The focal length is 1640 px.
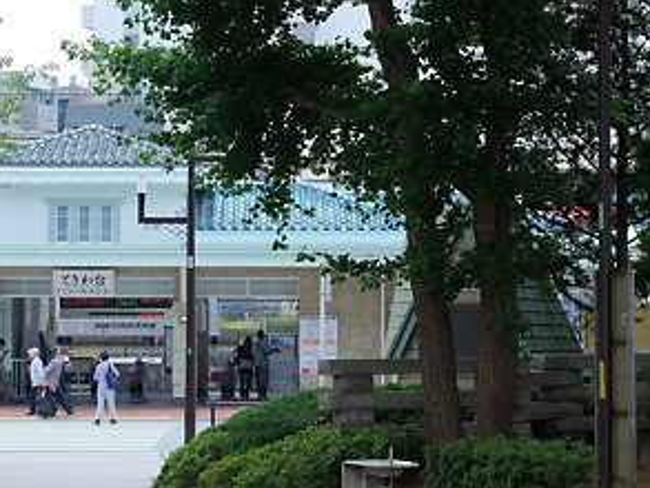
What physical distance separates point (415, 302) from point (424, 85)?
240 centimetres

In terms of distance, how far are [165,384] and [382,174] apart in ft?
98.5

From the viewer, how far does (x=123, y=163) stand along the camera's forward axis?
141 ft

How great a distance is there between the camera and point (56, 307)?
4315 centimetres

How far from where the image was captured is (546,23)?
14937 mm

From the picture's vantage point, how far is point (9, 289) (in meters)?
43.1

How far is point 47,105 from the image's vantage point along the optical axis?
7618 centimetres

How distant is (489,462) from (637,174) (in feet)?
18.5

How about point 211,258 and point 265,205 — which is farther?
point 211,258

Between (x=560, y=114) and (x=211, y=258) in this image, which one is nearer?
(x=560, y=114)

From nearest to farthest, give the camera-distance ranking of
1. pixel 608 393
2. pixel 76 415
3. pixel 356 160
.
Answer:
pixel 608 393, pixel 356 160, pixel 76 415

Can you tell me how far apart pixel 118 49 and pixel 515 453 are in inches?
234

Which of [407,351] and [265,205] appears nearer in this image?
[265,205]

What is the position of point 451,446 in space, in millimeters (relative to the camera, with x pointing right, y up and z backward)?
(1067, -1713, -13903)

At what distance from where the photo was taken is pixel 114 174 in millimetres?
42574

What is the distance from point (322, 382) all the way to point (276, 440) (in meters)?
22.3

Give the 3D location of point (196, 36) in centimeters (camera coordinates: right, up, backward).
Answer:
(-122, 196, -1552)

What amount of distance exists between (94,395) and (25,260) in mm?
4118

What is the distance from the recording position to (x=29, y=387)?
4058 cm

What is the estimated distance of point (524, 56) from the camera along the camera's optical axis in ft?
47.9

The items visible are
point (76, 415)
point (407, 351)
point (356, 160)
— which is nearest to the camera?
point (356, 160)

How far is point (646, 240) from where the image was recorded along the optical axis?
18888 mm

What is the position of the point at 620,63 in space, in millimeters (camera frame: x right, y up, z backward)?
(3276, 2008, -18316)
